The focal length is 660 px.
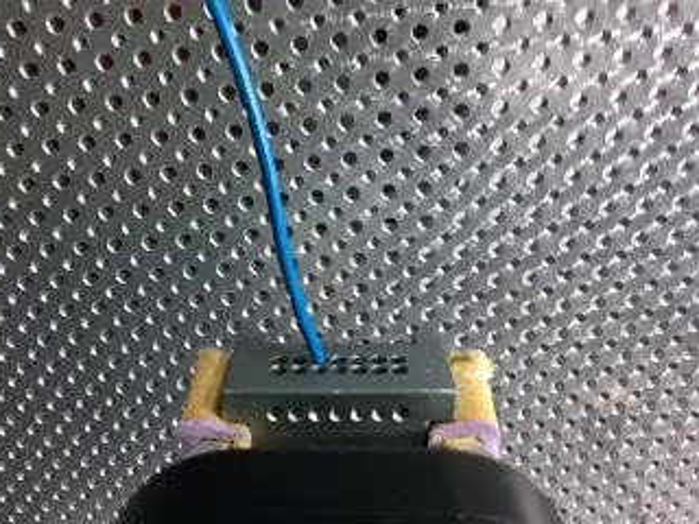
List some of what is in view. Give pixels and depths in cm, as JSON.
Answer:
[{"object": "perforated table", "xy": [577, 217], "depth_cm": 37.4}, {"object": "connector", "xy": [337, 376], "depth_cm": 11.5}]

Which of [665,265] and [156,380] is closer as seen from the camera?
[665,265]

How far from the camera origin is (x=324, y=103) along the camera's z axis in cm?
35.0

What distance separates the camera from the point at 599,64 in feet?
1.111

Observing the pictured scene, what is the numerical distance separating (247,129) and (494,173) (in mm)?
137

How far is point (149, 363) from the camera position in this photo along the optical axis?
418mm

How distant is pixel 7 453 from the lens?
44.8 cm

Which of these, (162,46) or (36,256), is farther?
(36,256)

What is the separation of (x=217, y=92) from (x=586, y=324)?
10.03 inches

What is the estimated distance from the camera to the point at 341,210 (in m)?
0.376

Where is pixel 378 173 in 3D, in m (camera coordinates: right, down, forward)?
(0.016, -0.049, 0.363)

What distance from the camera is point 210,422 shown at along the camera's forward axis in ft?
0.368

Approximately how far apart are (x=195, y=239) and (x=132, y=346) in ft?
0.288

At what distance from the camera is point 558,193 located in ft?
1.214

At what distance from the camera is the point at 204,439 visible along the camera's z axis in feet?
0.369

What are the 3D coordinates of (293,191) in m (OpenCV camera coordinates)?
(-0.031, -0.040, 0.366)

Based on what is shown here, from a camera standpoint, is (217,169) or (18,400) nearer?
(217,169)

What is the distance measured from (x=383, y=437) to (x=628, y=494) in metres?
0.419
